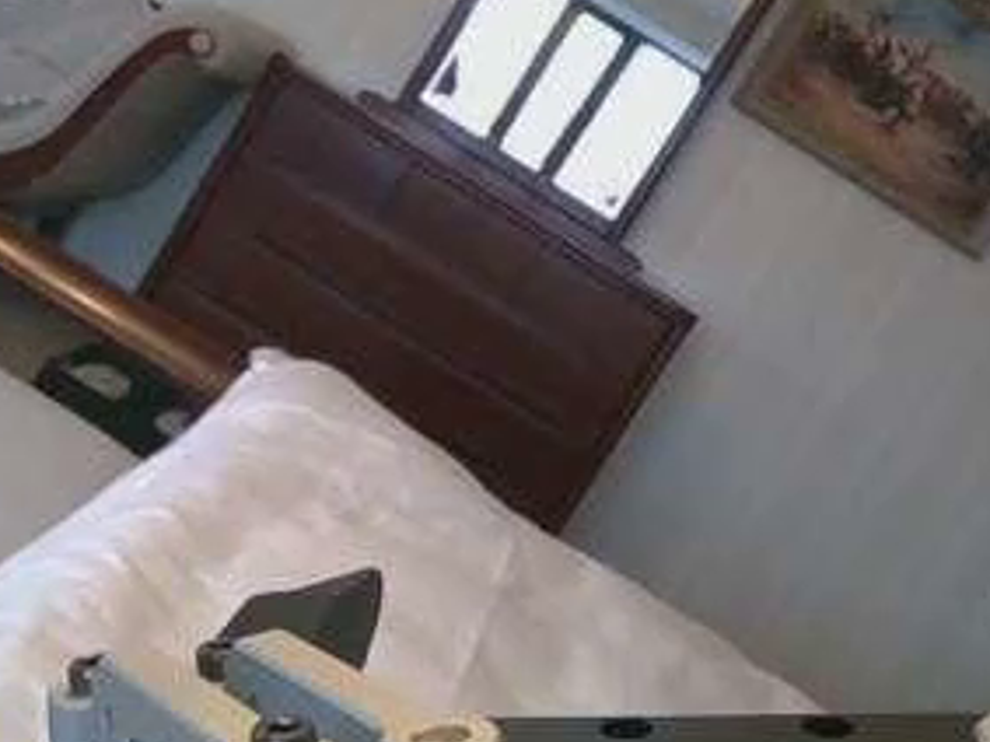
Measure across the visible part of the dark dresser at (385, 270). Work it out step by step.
True size ≈ 112.0 cm
Edges: (212, 170), (632, 414)
Apparent size = sqrt((632 - 212)^2 + (414 - 170)^2) = 486 px
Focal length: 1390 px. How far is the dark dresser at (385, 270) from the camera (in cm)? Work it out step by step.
Distance = focal length * true size / apparent size = 1390 * 112.0 / 486 = 320.3 cm
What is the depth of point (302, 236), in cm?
317.9
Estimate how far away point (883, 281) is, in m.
3.690
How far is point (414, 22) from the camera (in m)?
3.590
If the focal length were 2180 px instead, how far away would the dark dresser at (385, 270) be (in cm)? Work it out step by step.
Distance = focal length * true size / apparent size = 2180 * 112.0 / 486 = 502.4 cm
